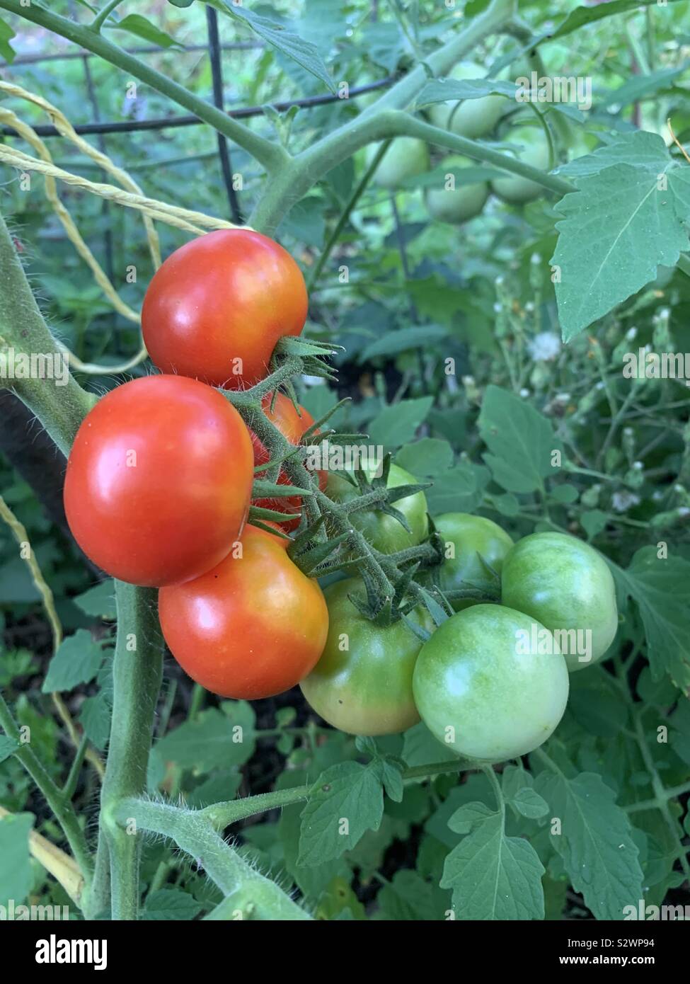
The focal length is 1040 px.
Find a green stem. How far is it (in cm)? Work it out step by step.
Location: (131, 734)
Opposite edges: (116, 917), (140, 590)
Span in the image = √((140 - 116)² + (917 - 590)²) = 328 px
Actual span ≈ 7.8 cm
Distance from the camera = focal length × actual span / span in the image = 1040 × 7.8 / 328 = 24.7 cm
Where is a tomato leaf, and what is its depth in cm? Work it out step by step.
Location: (594, 842)
Opposite edges: (562, 772), (621, 918)
Span in the image = √((621 - 562)² + (918 - 772)²) = 157 px
Actual span ≈ 3.8 cm
Distance from the camera = focal length × actual span / span in the image = 1040 × 3.8 / 157 = 25.2 cm
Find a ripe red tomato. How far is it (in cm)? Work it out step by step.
Location: (158, 481)
Opposite edges: (133, 582), (184, 378)
Span in the image = √((184 - 133)² + (582 - 378)²) = 210 px
Actual span ≈ 4.0 cm
Distance from the camera = focal length × actual span / span in the image = 1040 × 4.0 / 210 = 19.8 cm
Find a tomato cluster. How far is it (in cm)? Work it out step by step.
Location: (249, 575)
Opposite edges: (127, 383), (548, 733)
Span in the image = √((548 - 127)² + (733 - 383)²) = 547 px
Actual span ≈ 11.7 cm
Distance from the camera = focal length × actual span / span in the image = 1040 × 11.7 / 547 = 22.2 cm
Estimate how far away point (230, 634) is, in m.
0.213
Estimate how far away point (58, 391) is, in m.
0.229
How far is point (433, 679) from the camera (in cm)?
22.4
